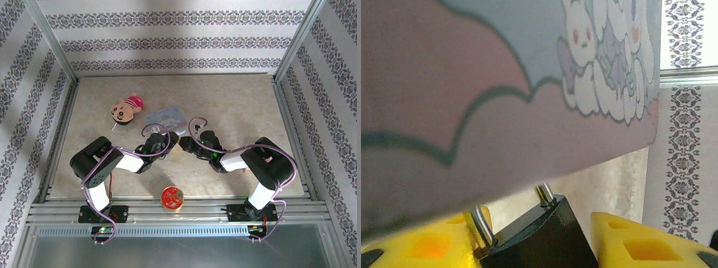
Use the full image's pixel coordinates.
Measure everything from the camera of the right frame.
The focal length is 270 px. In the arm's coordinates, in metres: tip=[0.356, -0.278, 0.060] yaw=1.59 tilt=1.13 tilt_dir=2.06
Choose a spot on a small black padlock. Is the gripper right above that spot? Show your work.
Small black padlock: at (534, 252)
Spot straight below the gripper: (446, 202)
Offset right in the picture ~ -0.019 m, after correcting for the viewing angle (in raw pixels, the point is right of the landing spot)
Offset up in the picture ~ 0.000 m
Picture right, in the arm's axes = (cos(yaw), sin(yaw)) = (cos(1.59), sin(1.59)) = (-0.019, 1.000)
Picture up, in the arm's axes = (-sin(yaw), cos(yaw)) = (-1.000, -0.019)
Move = offset right * picture right + offset up * picture up = -0.019 * (-0.019, 1.000) + 0.000 * (-1.000, -0.019) = (0.000, -0.019) m
New position = tip + move = (0.356, -0.278) + (0.000, -0.019) = (0.356, -0.297) m
Length of the move = sqrt(0.000**2 + (-0.019)**2) = 0.019 m
Lined up (within 0.02 m)? 0.019 < 0.02, so yes
